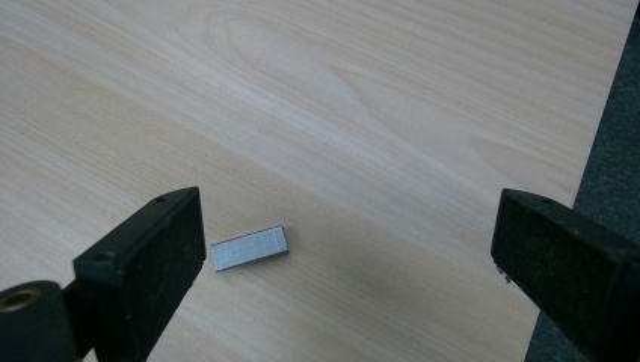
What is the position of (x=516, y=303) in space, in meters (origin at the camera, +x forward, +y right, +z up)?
(0.148, 0.090, -0.056)

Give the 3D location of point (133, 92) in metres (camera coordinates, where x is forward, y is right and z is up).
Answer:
(0.182, -0.104, 0.050)

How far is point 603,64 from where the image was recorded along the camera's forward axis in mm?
180

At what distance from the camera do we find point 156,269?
0.070 meters

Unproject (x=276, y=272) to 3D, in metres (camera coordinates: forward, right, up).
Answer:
(0.154, -0.020, -0.043)

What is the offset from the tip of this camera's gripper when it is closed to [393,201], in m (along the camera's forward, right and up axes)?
(0.050, 0.028, -0.001)

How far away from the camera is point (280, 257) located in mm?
156

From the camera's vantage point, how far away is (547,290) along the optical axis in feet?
0.247

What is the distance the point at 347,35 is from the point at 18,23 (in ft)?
0.650

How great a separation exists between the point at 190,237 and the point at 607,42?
0.239 meters

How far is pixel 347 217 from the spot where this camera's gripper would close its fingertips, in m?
0.049

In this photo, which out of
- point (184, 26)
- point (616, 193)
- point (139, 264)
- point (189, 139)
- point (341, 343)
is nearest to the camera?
point (139, 264)

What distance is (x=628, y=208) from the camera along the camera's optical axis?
2.627ft

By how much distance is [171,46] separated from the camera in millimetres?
190

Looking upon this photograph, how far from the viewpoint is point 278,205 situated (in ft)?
0.535

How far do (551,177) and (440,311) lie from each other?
0.089m

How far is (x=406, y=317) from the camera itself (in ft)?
0.484

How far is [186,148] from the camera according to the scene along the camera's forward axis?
173mm

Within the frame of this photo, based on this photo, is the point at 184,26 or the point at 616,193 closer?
the point at 184,26

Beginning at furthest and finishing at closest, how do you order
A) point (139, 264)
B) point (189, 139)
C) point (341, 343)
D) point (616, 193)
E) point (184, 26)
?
point (616, 193)
point (184, 26)
point (189, 139)
point (341, 343)
point (139, 264)

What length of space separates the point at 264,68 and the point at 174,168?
0.242ft

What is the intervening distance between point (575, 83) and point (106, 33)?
270 mm

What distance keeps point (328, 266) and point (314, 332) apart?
3.0 cm

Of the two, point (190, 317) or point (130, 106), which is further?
point (130, 106)

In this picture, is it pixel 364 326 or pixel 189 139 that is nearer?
pixel 364 326

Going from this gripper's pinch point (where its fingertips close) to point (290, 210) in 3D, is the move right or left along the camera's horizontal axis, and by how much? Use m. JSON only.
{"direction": "left", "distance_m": 0.023}

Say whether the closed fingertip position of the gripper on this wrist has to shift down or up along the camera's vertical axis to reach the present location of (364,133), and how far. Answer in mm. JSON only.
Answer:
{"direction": "up", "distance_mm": 34}
